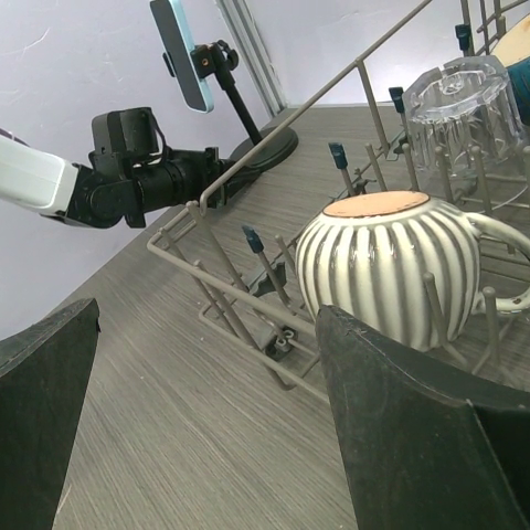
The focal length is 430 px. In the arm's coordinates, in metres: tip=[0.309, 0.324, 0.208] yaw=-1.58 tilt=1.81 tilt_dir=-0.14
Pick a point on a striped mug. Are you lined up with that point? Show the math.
Striped mug: pixel (389, 266)
Where the gripper would land if lowered vertically: below the image
Error right in the image ≈ 0.068 m
Error up in the image ≈ 0.060 m
Image right, in the arm's axes = (cos(yaw), sin(yaw)) = (cos(-1.58), sin(-1.58)) = (-0.009, -1.000)
Image up, in the arm's axes = (-sin(yaw), cos(yaw)) = (1.000, -0.009)
Move = error right × image right + error up × image up = 0.068 × (-0.009, -1.000) + 0.060 × (1.000, -0.009) = (0.059, -0.069) m
New position = tip + move = (0.309, 0.324) + (0.059, -0.069) = (0.368, 0.255) m
Length of the move = √(0.059² + (-0.069)²) = 0.091 m
Lined up (within 0.02 m)? 0.091 ≥ 0.02, so no
